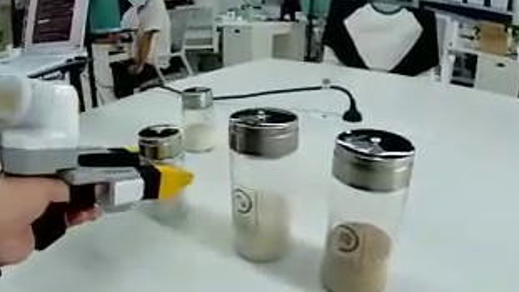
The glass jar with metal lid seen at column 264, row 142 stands 0.12 meters high.
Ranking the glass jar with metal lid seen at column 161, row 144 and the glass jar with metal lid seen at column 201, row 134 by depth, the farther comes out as the glass jar with metal lid seen at column 201, row 134.
